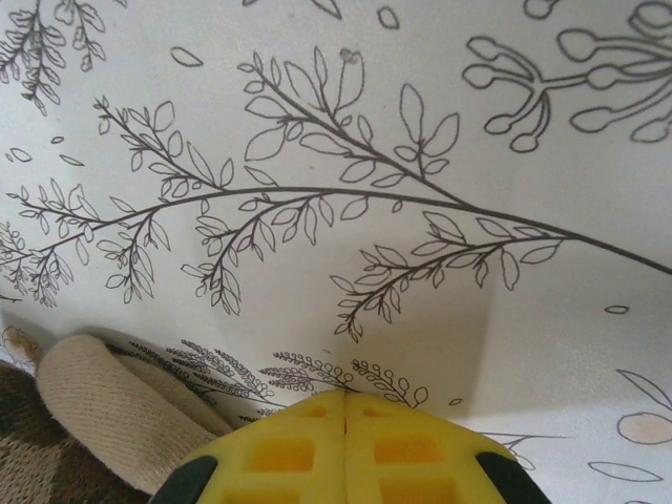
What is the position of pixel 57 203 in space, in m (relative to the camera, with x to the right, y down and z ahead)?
(-0.063, -0.011, 0.090)

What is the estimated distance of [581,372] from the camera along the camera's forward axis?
0.224ft

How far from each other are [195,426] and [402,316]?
60mm

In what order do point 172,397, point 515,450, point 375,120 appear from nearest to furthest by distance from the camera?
point 375,120 < point 515,450 < point 172,397

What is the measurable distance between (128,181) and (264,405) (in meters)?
0.06

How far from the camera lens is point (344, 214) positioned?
6.8cm

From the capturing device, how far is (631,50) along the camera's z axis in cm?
4.6

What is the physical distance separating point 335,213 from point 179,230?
0.113 feet

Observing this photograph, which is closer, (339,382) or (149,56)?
(149,56)

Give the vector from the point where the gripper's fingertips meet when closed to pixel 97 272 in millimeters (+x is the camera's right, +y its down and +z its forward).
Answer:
(-59, -31, 5)

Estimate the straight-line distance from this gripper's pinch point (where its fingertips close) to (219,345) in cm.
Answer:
3.2

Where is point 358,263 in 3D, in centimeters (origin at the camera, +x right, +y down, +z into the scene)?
(0.3, 0.2, 7.2)

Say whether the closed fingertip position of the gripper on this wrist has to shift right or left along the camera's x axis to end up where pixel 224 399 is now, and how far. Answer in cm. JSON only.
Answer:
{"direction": "left", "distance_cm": 3.1}

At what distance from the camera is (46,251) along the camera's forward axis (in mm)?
100

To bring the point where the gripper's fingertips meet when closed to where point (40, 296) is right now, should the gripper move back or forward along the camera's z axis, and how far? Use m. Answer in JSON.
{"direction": "forward", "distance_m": 0.018}

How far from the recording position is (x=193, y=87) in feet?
0.22

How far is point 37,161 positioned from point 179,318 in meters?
0.04

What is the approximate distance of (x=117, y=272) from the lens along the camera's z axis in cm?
9.5

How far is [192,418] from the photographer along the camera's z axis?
4.06 inches

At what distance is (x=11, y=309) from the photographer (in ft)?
0.39

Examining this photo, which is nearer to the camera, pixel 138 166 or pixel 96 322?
pixel 138 166

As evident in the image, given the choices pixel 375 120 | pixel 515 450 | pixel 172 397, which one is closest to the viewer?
pixel 375 120

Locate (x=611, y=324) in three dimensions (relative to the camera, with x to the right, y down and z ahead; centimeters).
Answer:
(4.2, 1.1, 6.2)

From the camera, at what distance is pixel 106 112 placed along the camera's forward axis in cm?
7.4

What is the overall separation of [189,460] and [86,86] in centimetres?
6.6

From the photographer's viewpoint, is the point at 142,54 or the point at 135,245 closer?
the point at 142,54
